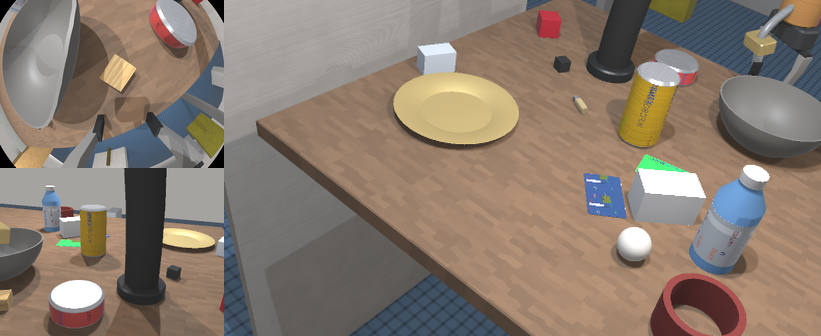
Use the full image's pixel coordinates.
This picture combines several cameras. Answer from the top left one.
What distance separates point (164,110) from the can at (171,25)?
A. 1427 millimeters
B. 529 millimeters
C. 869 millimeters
A. 1427 millimeters
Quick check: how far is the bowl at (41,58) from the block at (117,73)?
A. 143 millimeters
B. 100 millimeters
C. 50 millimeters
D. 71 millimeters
A. 143 millimeters
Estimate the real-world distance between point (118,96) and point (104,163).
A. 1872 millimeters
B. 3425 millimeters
A. 1872 millimeters
